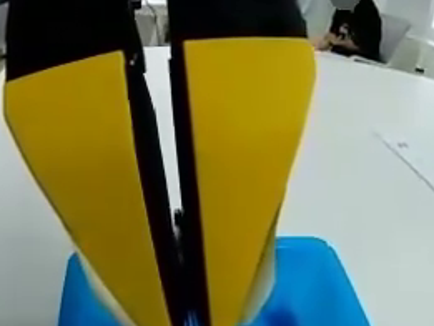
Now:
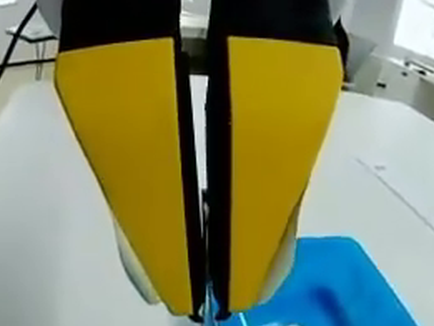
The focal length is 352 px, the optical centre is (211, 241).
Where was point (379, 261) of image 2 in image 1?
[386, 273]
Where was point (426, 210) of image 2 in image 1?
out of view
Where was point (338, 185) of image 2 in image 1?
[344, 165]
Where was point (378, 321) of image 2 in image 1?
out of view
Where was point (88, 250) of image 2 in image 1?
out of view
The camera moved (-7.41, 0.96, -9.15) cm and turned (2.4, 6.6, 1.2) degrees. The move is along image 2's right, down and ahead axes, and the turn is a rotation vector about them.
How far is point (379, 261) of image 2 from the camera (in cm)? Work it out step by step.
Match in image 1: (386, 273)
Lens distortion: too large to triangulate
Depth by eye ~ 33.1 cm
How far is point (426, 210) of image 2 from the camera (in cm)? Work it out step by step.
Match in image 1: out of view, so can't triangulate
Depth by eye ~ 43.5 cm
